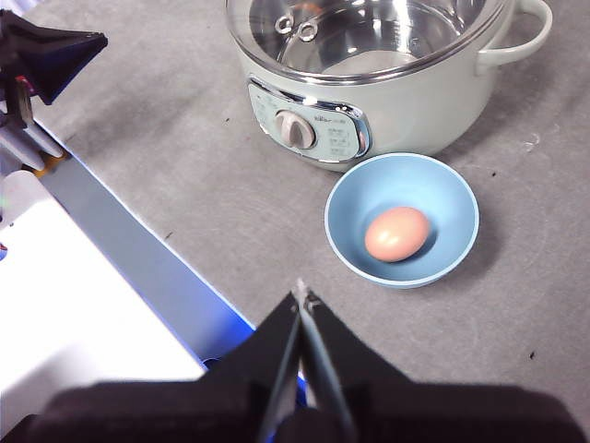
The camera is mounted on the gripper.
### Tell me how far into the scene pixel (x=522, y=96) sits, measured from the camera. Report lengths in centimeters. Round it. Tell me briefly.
Roughly 43 cm from the viewpoint.

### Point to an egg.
(x=396, y=233)

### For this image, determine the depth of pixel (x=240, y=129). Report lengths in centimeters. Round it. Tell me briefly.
Depth: 48 cm.

